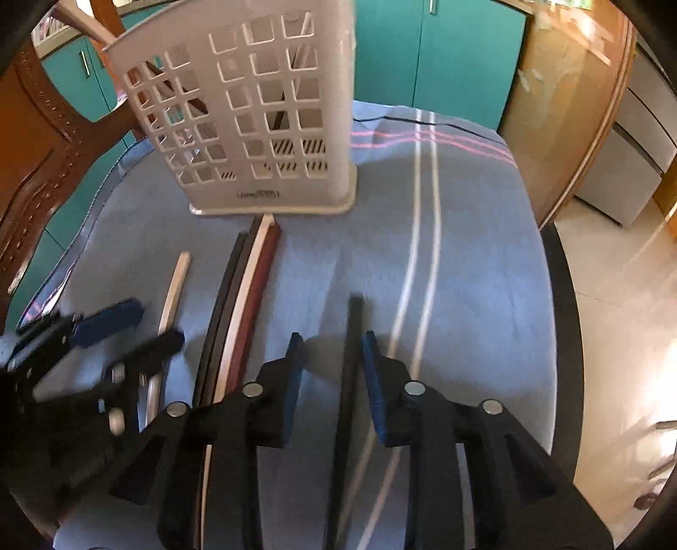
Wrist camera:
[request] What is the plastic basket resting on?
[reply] The basket is on a surface covered with blue cloth.
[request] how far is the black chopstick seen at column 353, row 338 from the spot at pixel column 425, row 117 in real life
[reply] 215 millimeters
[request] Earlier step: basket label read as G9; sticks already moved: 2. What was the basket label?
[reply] G9
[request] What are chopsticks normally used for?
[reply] Picking up and eating food
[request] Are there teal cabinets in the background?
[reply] Yes, there are teal cabinets in the background.
